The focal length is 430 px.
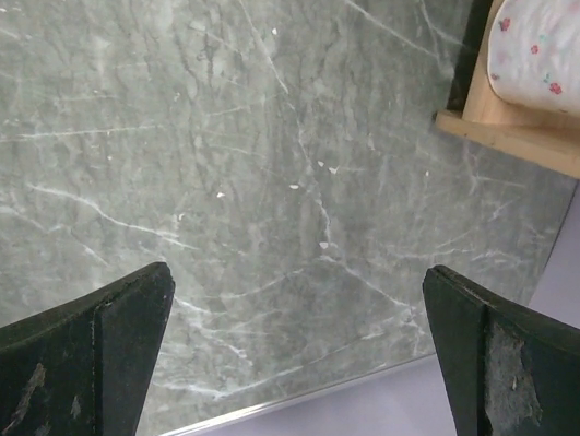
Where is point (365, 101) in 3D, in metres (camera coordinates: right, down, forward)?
(0.067, -0.104, 0.379)

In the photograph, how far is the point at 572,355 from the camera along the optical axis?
0.07m

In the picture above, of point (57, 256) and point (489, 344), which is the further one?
point (57, 256)

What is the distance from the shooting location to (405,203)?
1.475 ft

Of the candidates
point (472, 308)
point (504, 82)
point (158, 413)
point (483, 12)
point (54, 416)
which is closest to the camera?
point (54, 416)

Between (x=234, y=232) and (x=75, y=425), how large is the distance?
0.957ft

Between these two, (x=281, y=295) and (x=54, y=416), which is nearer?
(x=54, y=416)

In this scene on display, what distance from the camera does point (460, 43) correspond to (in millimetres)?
395

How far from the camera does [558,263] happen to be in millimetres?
626

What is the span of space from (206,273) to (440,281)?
0.929ft

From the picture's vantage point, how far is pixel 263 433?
0.51 m

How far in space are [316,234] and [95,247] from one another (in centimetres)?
19.3

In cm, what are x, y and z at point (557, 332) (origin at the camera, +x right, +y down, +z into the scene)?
(5.4, 2.3, 8.3)

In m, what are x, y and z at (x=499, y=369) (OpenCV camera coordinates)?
(0.046, 0.033, 0.091)

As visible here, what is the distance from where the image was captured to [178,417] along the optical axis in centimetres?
44.4

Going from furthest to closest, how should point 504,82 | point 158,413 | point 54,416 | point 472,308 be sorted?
1. point 158,413
2. point 504,82
3. point 472,308
4. point 54,416

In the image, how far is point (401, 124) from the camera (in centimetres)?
40.5

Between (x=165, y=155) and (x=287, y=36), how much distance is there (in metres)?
0.13

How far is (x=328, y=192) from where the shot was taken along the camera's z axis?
40.3 centimetres

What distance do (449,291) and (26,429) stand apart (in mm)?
104

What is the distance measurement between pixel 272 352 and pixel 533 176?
0.38 metres

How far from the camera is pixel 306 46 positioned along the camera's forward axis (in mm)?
337

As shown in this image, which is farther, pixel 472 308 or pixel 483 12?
pixel 483 12
